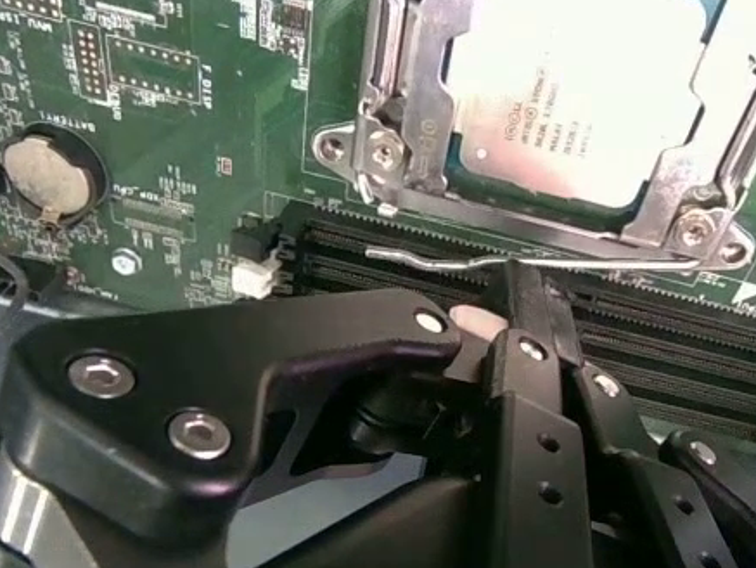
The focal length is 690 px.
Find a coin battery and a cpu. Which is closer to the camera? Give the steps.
Coin battery: pixel (51, 174), depth ≈ 16.2 cm
Cpu: pixel (592, 73), depth ≈ 13.1 cm
Compare the depths: 13.1 < 16.2
Closer: cpu
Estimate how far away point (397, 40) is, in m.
0.134
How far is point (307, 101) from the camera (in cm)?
15.0
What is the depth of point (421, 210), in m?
0.160
